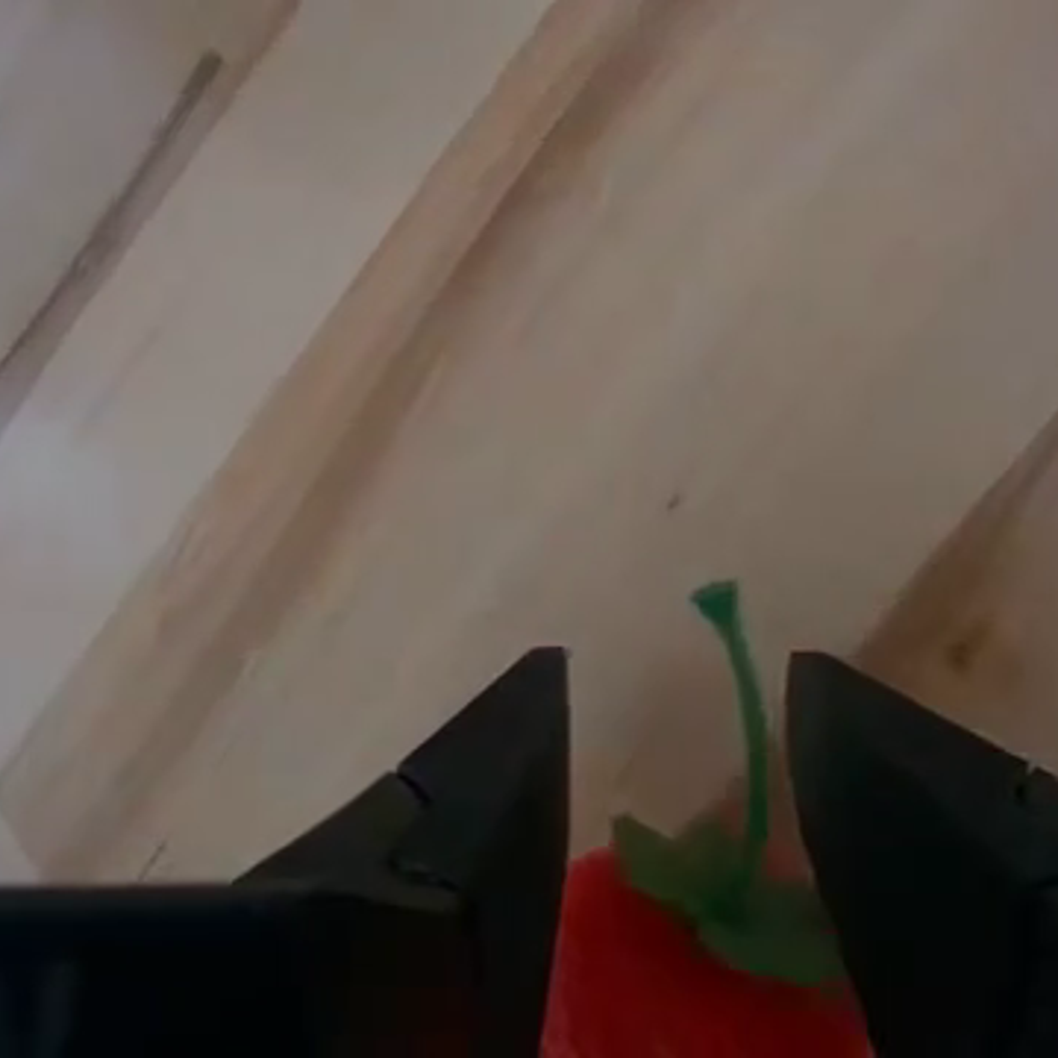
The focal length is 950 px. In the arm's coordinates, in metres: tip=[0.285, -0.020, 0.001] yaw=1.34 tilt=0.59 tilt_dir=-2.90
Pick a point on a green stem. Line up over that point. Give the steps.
Green stem: pixel (753, 753)
Going straight down, the gripper lands at: (705, 702)
Error right in the image ≈ 0.006 m
Error up in the image ≈ -0.007 m
Image right, in the arm's axes = (cos(yaw), sin(yaw)) = (cos(1.34), sin(1.34)) = (0.229, 0.973)
Image up, in the arm's axes = (-sin(yaw), cos(yaw)) = (-0.973, 0.229)
Move = error right × image right + error up × image up = 0.006 × (0.229, 0.973) + (-0.007) × (-0.973, 0.229) = (0.008, 0.004) m
New position = tip + move = (0.285, -0.020) + (0.008, 0.004) = (0.293, -0.016) m
Distance to move = √(0.008² + 0.004²) = 0.009 m
Lined up already (within 0.02 m)? 0.009 < 0.02, so yes
